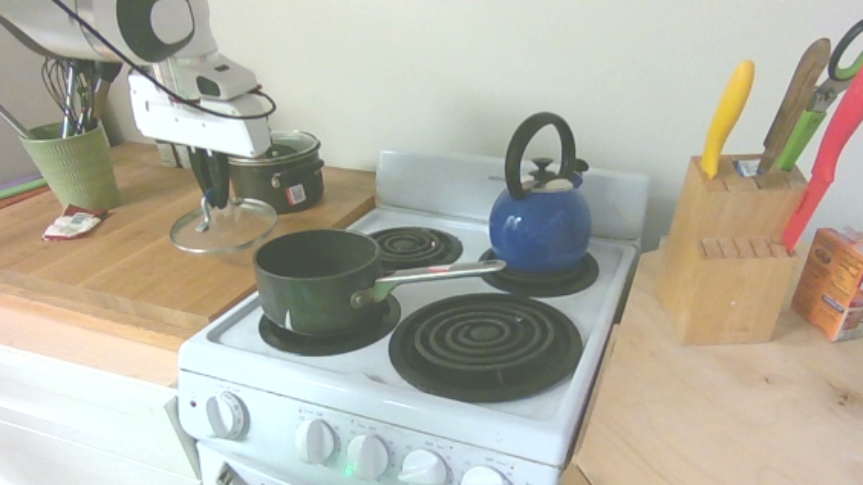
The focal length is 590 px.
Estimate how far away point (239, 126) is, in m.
0.771
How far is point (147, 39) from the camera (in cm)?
63.9
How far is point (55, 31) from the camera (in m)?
0.637
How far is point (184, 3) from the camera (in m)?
0.672
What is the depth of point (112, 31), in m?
0.625
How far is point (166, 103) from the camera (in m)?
0.799
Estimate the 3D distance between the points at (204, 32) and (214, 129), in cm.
11.6
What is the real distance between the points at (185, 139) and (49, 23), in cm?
20.5
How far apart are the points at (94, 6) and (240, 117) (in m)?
0.183
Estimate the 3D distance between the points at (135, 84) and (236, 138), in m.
0.159
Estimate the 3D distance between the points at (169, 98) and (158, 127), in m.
0.065
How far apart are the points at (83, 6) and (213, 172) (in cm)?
25.6
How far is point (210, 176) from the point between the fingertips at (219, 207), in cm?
5.5
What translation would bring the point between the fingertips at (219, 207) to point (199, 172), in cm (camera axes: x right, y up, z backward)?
-1.1, 4.2, 4.0
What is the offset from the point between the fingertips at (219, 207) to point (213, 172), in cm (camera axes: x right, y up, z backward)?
1.3, 4.0, 4.9
